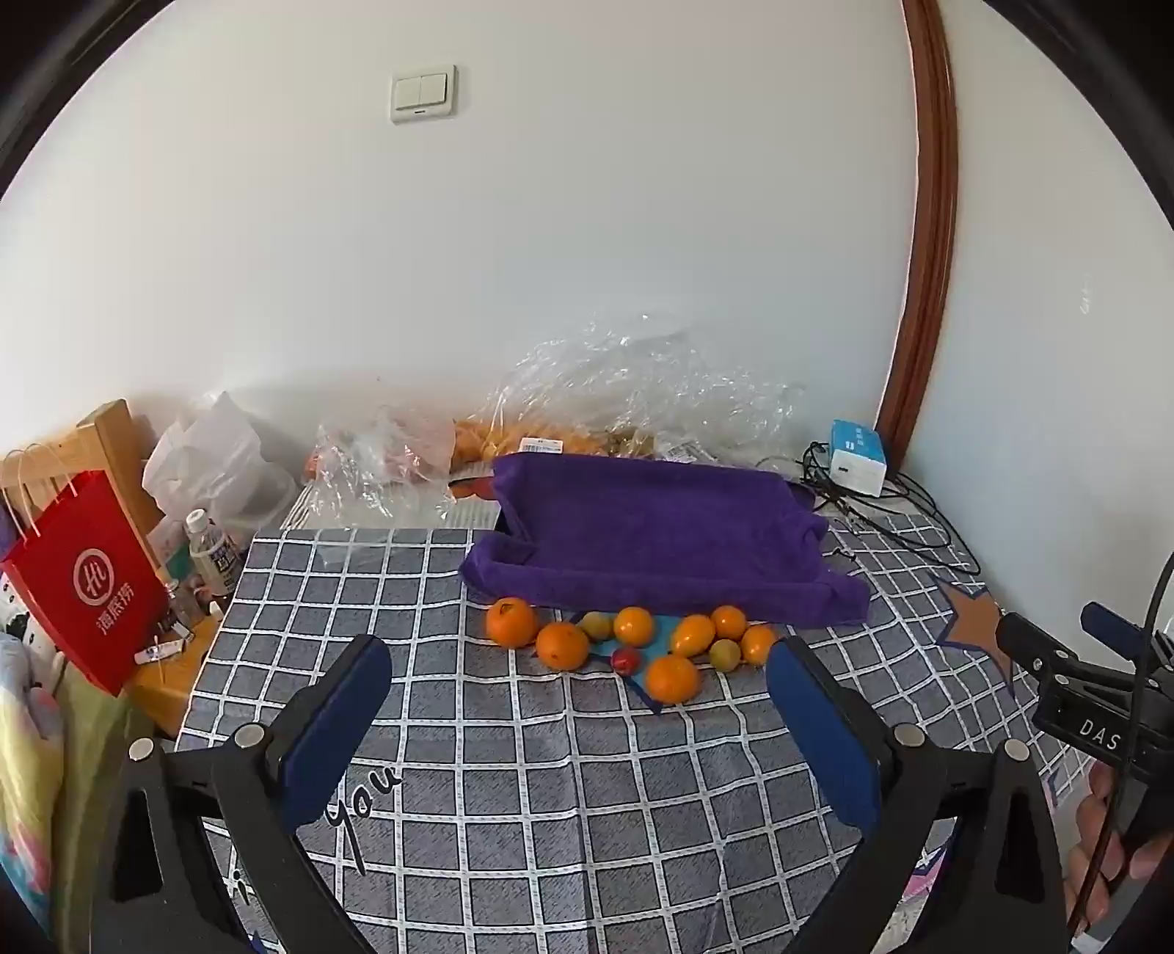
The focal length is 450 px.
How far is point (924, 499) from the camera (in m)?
0.603
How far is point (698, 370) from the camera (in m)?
0.596
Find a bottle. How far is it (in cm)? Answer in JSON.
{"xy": [213, 555], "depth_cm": 42.1}
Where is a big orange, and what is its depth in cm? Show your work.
Position in the image: (511, 621)
Opposite edges: (485, 623), (538, 623)
Apparent span = 538 - 485 = 53 px
Physical span ≈ 4.2 cm
Depth = focal length * physical span / apparent span = 450 * 4.2 / 53 = 35.7 cm
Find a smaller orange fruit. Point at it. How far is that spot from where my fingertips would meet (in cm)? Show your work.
Where the fingertips would meet: at (578, 626), depth ≈ 13.1 cm
Smaller orange fruit: at (564, 647), depth ≈ 33.0 cm
Forward = object depth - fingertip depth = 33.0 - 13.1 = 19.9 cm
Right of the fingertips ≈ -1.1 cm
Down from the fingertips ≈ 7.0 cm
Total distance = sqrt(forward^2 + right^2 + down^2) = sqrt(19.9^2 + (-1.1)^2 + 7.0^2) = 21.1 cm
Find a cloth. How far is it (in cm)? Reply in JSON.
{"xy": [666, 538], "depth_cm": 47.4}
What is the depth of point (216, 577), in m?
0.430
